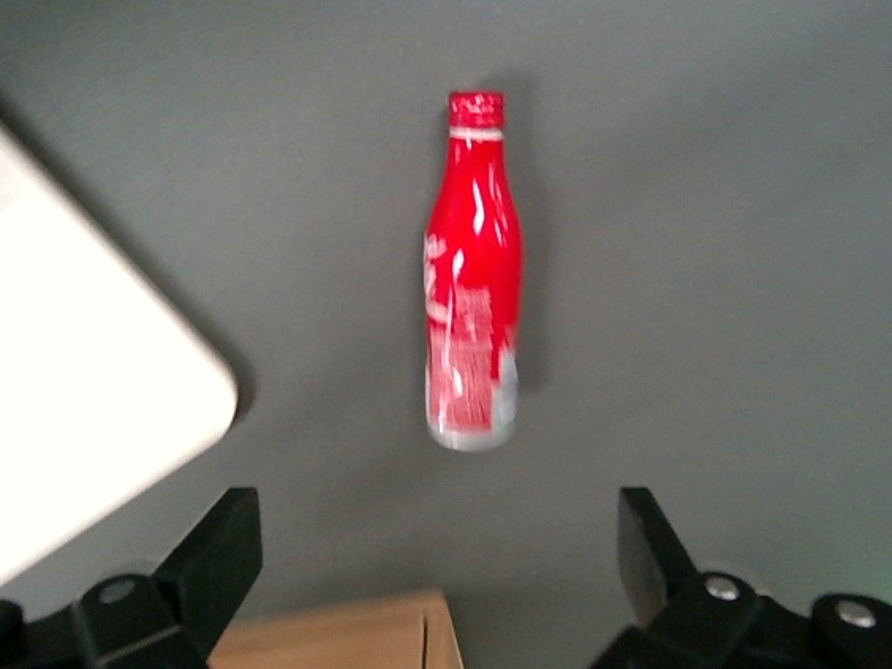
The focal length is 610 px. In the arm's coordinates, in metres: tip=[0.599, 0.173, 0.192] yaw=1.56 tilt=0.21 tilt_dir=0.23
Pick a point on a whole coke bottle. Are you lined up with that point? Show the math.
Whole coke bottle: at (470, 282)
Spot straight below the gripper: (435, 284)
Error right in the image: about 0.018 m
Error up in the image: about 0.002 m
Image right, in the arm's axes = (cos(yaw), sin(yaw)) = (cos(1.56), sin(1.56)) = (0.011, 1.000)
Image up, in the arm's axes = (-sin(yaw), cos(yaw)) = (-1.000, 0.011)
Move = error right * image right + error up * image up = 0.018 * (0.011, 1.000) + 0.002 * (-1.000, 0.011) = (-0.002, 0.018) m
Goal = tip + move = (0.599, 0.173) + (-0.002, 0.018) = (0.597, 0.191) m
Length of the move = sqrt((-0.002)^2 + 0.018^2) = 0.018 m
Lined up (within 0.02 m)? 0.018 < 0.02, so yes
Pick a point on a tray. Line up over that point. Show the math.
Tray: at (52, 383)
Spot straight below the gripper: (435, 284)
Error right in the image: about -0.231 m
Error up in the image: about -0.066 m
Image right, in the arm's axes = (cos(yaw), sin(yaw)) = (cos(1.56), sin(1.56)) = (0.011, 1.000)
Image up, in the arm's axes = (-sin(yaw), cos(yaw)) = (-1.000, 0.011)
Move = error right * image right + error up * image up = -0.231 * (0.011, 1.000) + (-0.066) * (-1.000, 0.011) = (0.063, -0.232) m
Goal = tip + move = (0.599, 0.173) + (0.063, -0.232) = (0.662, -0.059) m
Length of the move = sqrt(0.063^2 + (-0.232)^2) = 0.240 m
Lined up before the move (within 0.02 m)? 0.240 >= 0.02, so no
